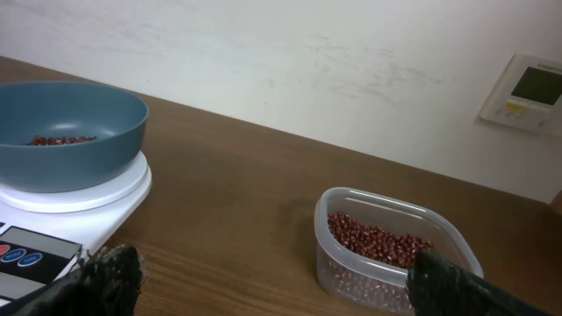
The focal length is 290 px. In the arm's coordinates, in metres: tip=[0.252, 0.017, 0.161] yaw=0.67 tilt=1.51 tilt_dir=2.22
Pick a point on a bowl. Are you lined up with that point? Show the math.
Bowl: pixel (71, 132)
Going straight down, the gripper lands: below the picture
Error right in the picture ≈ -0.245 m
Error up in the picture ≈ 0.264 m
Picture right, in the arm's axes = (cos(yaw), sin(yaw)) = (cos(0.67), sin(0.67)) = (0.784, 0.621)
Picture up, in the arm's axes = (-sin(yaw), cos(yaw)) = (-0.621, 0.784)
Move = error right * picture right + error up * picture up = -0.245 * (0.784, 0.621) + 0.264 * (-0.621, 0.784) = (-0.356, 0.055) m
New position = tip + move = (0.252, 0.017) + (-0.356, 0.055) = (-0.104, 0.072) m
Length of the move = sqrt((-0.356)^2 + 0.055^2) = 0.360 m
Lined up (within 0.02 m)? 0.360 >= 0.02, so no
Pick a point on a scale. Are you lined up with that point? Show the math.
Scale: pixel (88, 190)
Going straight down, the gripper lands: below the picture
Error right in the picture ≈ -0.171 m
Error up in the picture ≈ 0.171 m
Picture right, in the arm's axes = (cos(yaw), sin(yaw)) = (cos(0.67), sin(0.67)) = (0.784, 0.621)
Picture up, in the arm's axes = (-sin(yaw), cos(yaw)) = (-0.621, 0.784)
Move = error right * picture right + error up * picture up = -0.171 * (0.784, 0.621) + 0.171 * (-0.621, 0.784) = (-0.240, 0.028) m
New position = tip + move = (0.252, 0.017) + (-0.240, 0.028) = (0.012, 0.045) m
Length of the move = sqrt((-0.240)^2 + 0.028^2) = 0.242 m
Lined up (within 0.02 m)? 0.242 >= 0.02, so no
